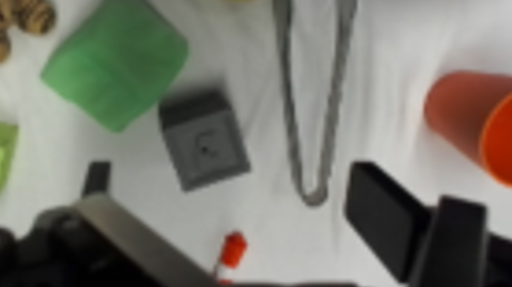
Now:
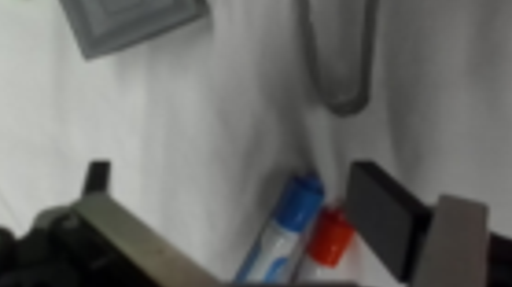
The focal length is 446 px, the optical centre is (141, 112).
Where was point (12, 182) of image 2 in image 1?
hidden
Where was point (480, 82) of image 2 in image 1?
hidden
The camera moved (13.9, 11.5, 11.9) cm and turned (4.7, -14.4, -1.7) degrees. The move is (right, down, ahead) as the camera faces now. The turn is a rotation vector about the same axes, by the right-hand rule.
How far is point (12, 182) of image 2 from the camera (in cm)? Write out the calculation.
Same point in image 1: hidden, so can't triangulate
Depth ≈ 28.3 cm
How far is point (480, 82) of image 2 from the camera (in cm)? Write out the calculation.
Same point in image 1: hidden, so can't triangulate
Depth ≈ 21.1 cm
